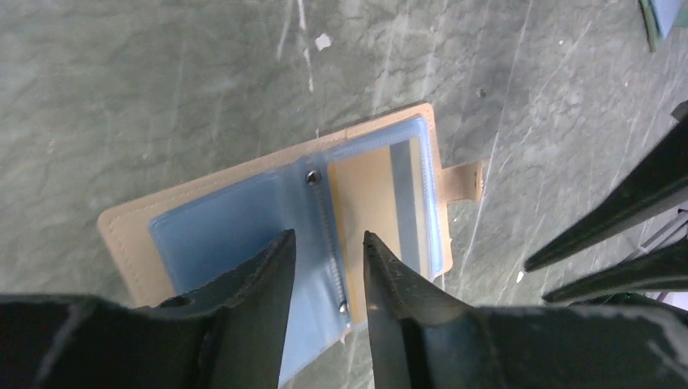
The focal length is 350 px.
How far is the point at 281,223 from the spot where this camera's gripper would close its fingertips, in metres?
0.023

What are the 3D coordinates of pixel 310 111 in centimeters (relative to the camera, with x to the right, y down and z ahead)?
(-1.4, -3.7, 15.3)

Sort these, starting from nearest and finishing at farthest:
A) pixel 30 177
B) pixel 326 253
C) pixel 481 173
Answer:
pixel 30 177 < pixel 326 253 < pixel 481 173

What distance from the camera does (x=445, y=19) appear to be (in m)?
0.187

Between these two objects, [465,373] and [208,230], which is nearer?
[465,373]

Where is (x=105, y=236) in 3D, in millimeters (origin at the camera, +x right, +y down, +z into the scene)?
(-82, 14, 119)

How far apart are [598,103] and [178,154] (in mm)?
343

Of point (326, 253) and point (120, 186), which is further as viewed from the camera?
point (326, 253)

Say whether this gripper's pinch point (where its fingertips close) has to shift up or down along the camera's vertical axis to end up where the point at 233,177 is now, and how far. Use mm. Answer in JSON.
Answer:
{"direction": "up", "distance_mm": 25}

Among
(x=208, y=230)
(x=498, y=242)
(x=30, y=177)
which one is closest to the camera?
(x=30, y=177)

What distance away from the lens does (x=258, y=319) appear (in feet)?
0.274

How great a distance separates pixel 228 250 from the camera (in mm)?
144

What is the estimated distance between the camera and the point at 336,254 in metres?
0.176

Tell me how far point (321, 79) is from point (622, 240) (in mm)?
439

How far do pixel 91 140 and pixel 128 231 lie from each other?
0.107 ft

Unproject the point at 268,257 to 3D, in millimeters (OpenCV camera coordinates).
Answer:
(-23, 19, 108)

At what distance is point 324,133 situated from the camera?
0.522ft

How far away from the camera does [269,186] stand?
149mm

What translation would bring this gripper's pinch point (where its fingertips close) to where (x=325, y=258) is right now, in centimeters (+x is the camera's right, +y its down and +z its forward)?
(-0.2, 1.3, 2.4)

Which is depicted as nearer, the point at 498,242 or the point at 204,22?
the point at 204,22

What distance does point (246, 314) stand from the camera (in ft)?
0.242

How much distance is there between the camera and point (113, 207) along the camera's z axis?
11.9 cm

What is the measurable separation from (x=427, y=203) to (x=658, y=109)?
14.67 inches

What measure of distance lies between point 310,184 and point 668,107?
0.476 meters

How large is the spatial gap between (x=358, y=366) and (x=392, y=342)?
0.509 ft

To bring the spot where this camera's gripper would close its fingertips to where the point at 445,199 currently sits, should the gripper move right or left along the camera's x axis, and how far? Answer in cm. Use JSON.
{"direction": "right", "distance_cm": 6.8}

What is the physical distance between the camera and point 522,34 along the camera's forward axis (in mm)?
226
